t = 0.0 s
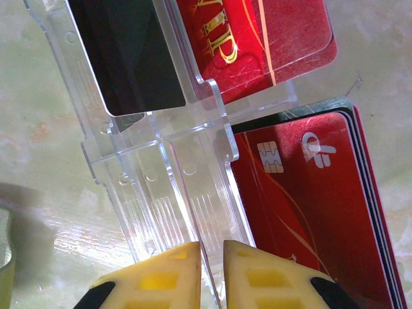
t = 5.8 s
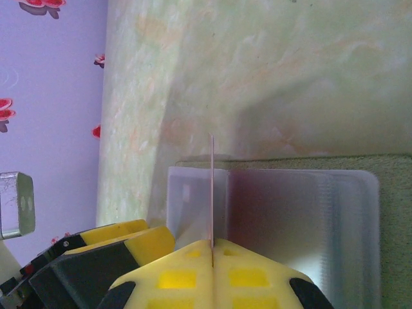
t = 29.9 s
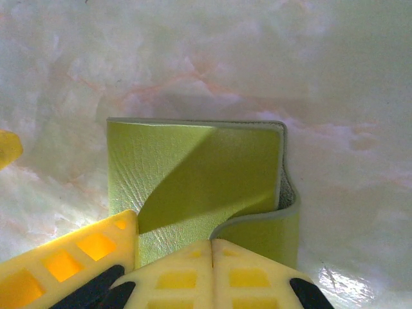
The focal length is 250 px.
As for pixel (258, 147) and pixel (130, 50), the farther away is pixel (130, 50).
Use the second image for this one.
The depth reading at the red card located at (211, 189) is 14.6cm.
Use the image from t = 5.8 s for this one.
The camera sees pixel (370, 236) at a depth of 7.9cm.
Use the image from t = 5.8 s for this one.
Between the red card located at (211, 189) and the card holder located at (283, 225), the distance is 5.1cm.
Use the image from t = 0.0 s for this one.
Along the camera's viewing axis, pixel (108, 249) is 18.1cm out.
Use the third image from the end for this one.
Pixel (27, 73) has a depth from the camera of 16.4cm.
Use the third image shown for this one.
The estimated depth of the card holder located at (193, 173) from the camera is 9.5cm.
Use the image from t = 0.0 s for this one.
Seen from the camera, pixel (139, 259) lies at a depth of 18.2cm.
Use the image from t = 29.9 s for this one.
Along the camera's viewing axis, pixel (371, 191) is 8.8cm out.
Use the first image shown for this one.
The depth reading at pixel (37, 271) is 18.1cm.
